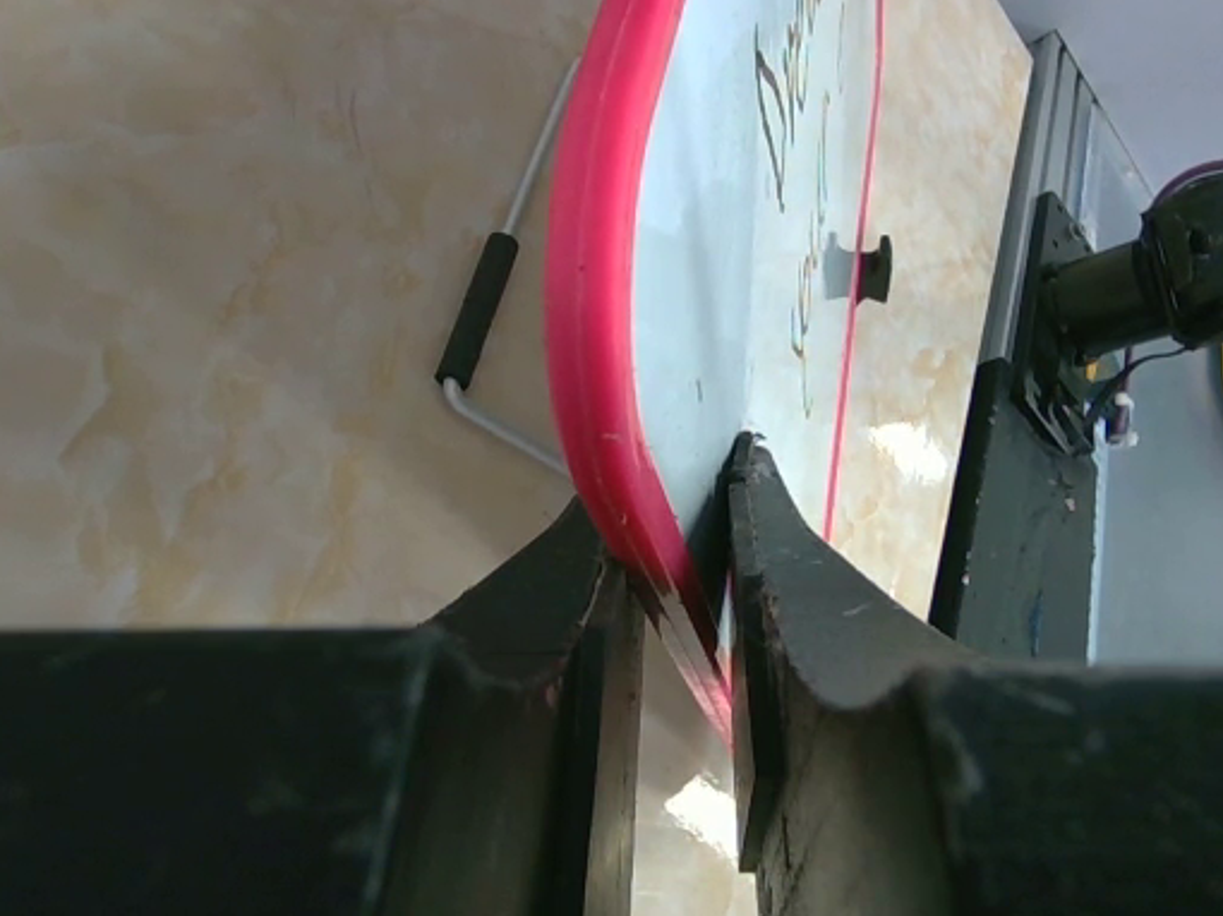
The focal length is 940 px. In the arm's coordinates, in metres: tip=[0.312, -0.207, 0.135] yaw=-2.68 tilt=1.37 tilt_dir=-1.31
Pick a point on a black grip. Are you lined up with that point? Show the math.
Black grip: at (480, 303)
Going straight down, the gripper lands at: (357, 575)
Gap right in the picture ≈ 0.024 m
Gap up in the picture ≈ 0.082 m
Picture right, in the arm's axes = (cos(yaw), sin(yaw)) = (cos(-2.68), sin(-2.68)) = (-0.895, -0.445)
Picture up, in the arm's axes = (-sin(yaw), cos(yaw)) = (0.445, -0.895)
Move = gap right × picture right + gap up × picture up = 0.024 × (-0.895, -0.445) + 0.082 × (0.445, -0.895) = (0.015, -0.084) m
Goal = tip + move = (0.312, -0.207) + (0.015, -0.084) = (0.327, -0.291) m
Distance to move = √(0.015² + (-0.084)²) = 0.085 m
Lined up (within 0.02 m)? 0.085 ≥ 0.02, so no
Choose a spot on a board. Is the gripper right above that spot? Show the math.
Board: at (720, 123)
Going straight down, the gripper lands at: (357, 575)
Gap right in the picture ≈ -0.033 m, ignoring height (the point only appears right of the landing spot because of the viewpoint)
Gap up in the picture ≈ 0.026 m
Picture right, in the arm's axes = (cos(yaw), sin(yaw)) = (cos(-2.68), sin(-2.68)) = (-0.895, -0.445)
Picture up, in the arm's axes = (-sin(yaw), cos(yaw)) = (0.445, -0.895)
Move = gap right × picture right + gap up × picture up = -0.033 × (-0.895, -0.445) + 0.026 × (0.445, -0.895) = (0.041, -0.009) m
Goal = tip + move = (0.312, -0.207) + (0.041, -0.009) = (0.353, -0.216) m
Distance to move = √(0.041² + (-0.009)²) = 0.042 m
Lined up (within 0.02 m)? 0.042 ≥ 0.02, so no
